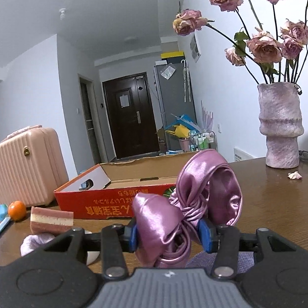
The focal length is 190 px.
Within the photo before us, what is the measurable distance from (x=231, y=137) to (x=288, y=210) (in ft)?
4.289

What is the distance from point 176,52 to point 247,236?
3.361 meters

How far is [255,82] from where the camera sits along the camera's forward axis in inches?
34.76

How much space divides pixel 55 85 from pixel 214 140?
2465 millimetres

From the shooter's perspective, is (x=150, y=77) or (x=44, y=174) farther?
(x=150, y=77)

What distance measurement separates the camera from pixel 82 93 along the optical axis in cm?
357.3

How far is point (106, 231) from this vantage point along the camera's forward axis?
8.8cm

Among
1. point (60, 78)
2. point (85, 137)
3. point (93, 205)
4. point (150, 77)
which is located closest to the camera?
point (93, 205)

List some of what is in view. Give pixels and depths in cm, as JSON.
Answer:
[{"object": "brown wooden tabletop", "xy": [281, 206], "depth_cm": 26.9}, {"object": "long red cardboard box", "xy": [120, 193], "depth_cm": 33.1}, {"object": "shiny mauve satin bow scrunchie", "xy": [185, 208], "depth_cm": 11.9}]

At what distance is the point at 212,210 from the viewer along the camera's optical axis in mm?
124

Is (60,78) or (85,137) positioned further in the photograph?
(85,137)

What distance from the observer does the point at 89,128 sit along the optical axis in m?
3.766

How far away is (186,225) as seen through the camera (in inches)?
4.44

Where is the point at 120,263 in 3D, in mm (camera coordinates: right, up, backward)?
(-13, -40, -59)

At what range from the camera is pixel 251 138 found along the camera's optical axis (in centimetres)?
108.4

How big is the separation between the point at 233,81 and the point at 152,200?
4.454 ft

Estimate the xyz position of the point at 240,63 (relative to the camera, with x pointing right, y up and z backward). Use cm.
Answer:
(25.4, 28.3, -47.1)

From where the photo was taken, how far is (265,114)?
1.420 feet
